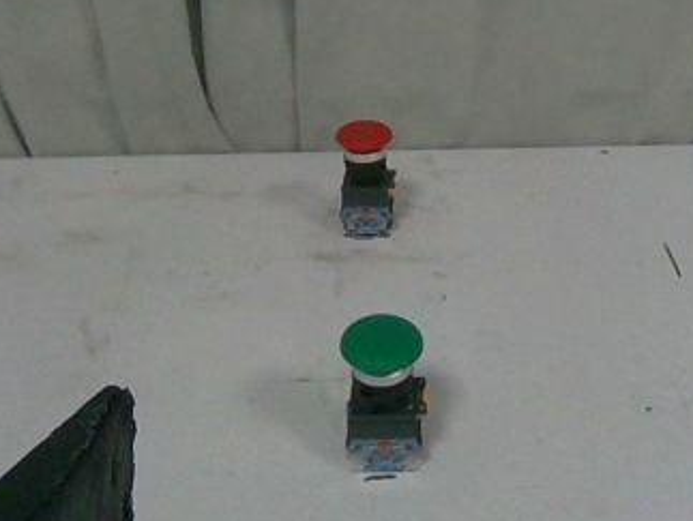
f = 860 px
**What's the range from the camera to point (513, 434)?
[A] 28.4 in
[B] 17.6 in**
B

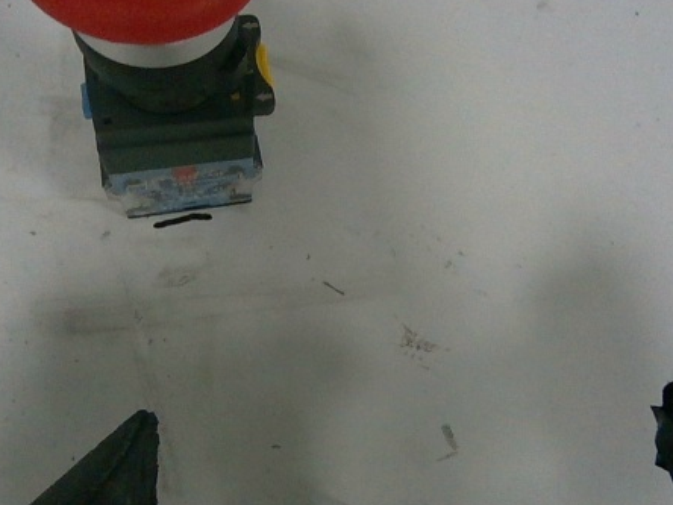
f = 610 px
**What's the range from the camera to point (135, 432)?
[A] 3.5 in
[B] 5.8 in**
A

